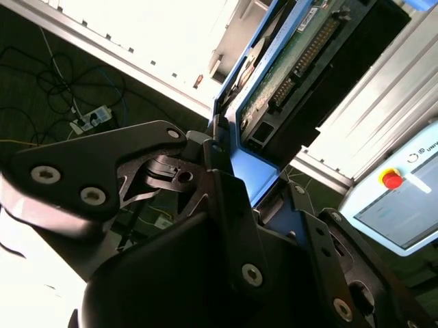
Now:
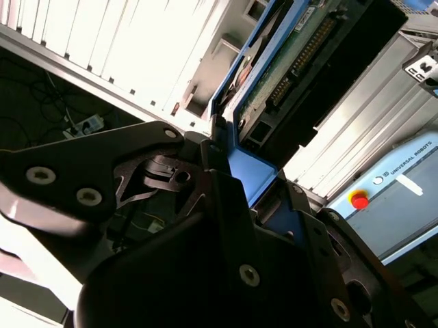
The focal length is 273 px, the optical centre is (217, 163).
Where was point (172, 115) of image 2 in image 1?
[195, 87]
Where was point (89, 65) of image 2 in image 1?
[107, 34]
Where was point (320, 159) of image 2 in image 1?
[349, 137]
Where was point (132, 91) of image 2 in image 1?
[152, 63]
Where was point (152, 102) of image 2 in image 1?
[174, 75]
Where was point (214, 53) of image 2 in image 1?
[244, 16]
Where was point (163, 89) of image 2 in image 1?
[185, 59]
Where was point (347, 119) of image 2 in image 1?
[379, 93]
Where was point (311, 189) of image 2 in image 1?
[338, 170]
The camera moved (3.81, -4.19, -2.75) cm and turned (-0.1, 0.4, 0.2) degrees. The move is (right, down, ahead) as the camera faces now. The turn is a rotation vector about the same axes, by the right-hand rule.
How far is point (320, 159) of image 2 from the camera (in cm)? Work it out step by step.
Match in image 1: (349, 137)
Lens distortion: small
Without the rotation = (349, 137) rotated by (0.1, -0.4, -0.2) degrees = (347, 136)
Disparity in x = 347 - 320 = 27 px
Pixels from centre = 347 - 217 = 130 px
Depth = (focal length * move right - pixels from centre * move ahead) / disparity = (273 * 3.81 - 130 * (-2.75)) / 27 = (1040.13 - (-357.5)) / 27 = 1397.63 / 27 = 51.8 cm
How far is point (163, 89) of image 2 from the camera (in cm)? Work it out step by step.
Match in image 1: (185, 59)
Lens distortion: small
Without the rotation = (185, 59) rotated by (0.1, -0.4, -0.2) degrees = (183, 58)
Disparity in y = 58 - 89 = -31 px
Pixels from centre = 58 - 163 = -105 px
Depth = (focal length * move down - pixels from centre * move ahead) / disparity = (273 * (-4.19) - (-105) * (-2.75)) / (-31) = (-1143.87 - 288.75) / (-31) = -1432.62 / (-31) = 46.2 cm
